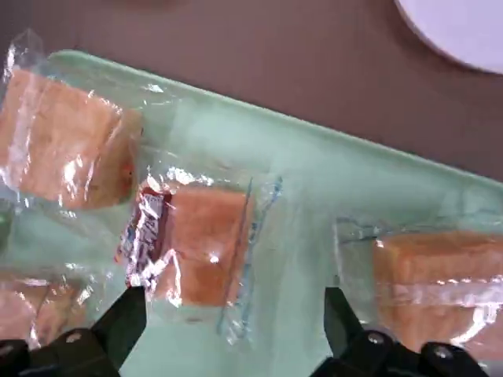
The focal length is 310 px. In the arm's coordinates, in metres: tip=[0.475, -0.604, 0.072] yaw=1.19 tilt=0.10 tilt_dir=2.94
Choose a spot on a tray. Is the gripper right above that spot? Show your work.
Tray: at (332, 170)
Spot straight below the gripper: (241, 272)
Gap right in the picture ~ 0.065 m
Gap up in the picture ~ 0.065 m
Picture right, in the arm's axes = (cos(yaw), sin(yaw)) = (cos(1.19), sin(1.19)) = (0.372, 0.928)
Picture up, in the arm's axes = (-sin(yaw), cos(yaw)) = (-0.928, 0.372)
Move = gap right * picture right + gap up * picture up = 0.065 * (0.372, 0.928) + 0.065 * (-0.928, 0.372) = (-0.036, 0.085) m
Target = tip + move = (0.475, -0.604) + (-0.036, 0.085) = (0.439, -0.519) m
Distance to move = sqrt((-0.036)**2 + 0.085**2) = 0.092 m
Lined up (within 0.02 m)? 0.092 >= 0.02, so no
